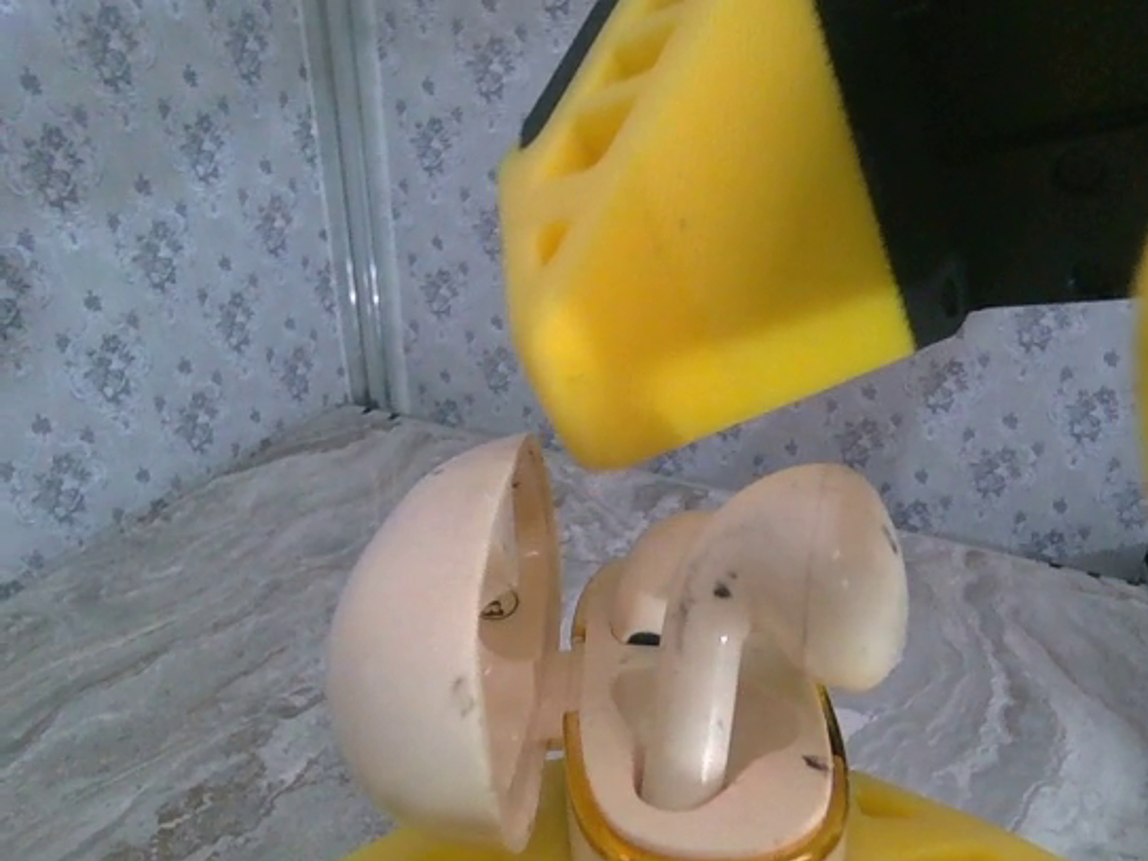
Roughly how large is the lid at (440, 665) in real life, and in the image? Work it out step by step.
Physical size: about 2.9 cm
Edge pixels: (422, 827), (466, 453)
Apparent size = sqrt((466 - 422)^2 + (827 - 453)^2) = 377 px
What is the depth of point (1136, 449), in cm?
63.3
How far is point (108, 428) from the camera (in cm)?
56.6
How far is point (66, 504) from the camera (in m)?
0.546
